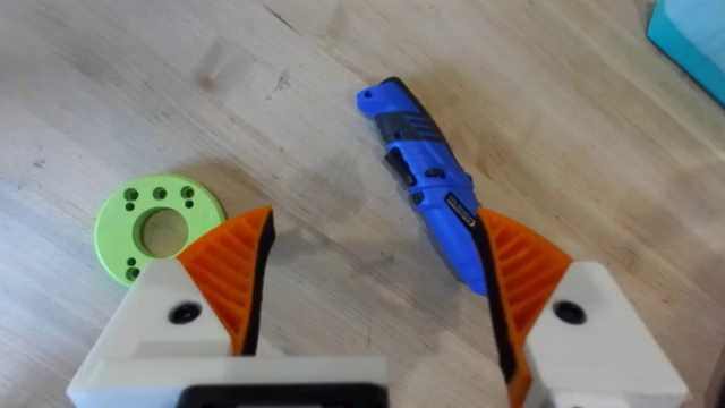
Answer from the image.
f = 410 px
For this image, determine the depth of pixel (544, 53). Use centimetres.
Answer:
40.1 centimetres
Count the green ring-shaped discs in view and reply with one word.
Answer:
One
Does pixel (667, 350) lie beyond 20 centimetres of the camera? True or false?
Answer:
True
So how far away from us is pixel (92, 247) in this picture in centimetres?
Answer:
30.2 centimetres
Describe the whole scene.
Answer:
A gripper with white mounts and ribbed orange fingers reaches over a light wooden surface. A green disc with a large central hole and several smaller holes lies on the left, and a blue and black handheld tool lies towards the right, partly behind a finger. Part of a teal object shows in the top right corner.
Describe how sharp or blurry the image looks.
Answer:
The image is slightly soft overall, with fine details such as the small label text too blurry to read.
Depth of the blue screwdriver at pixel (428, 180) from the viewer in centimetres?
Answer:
32.0 centimetres
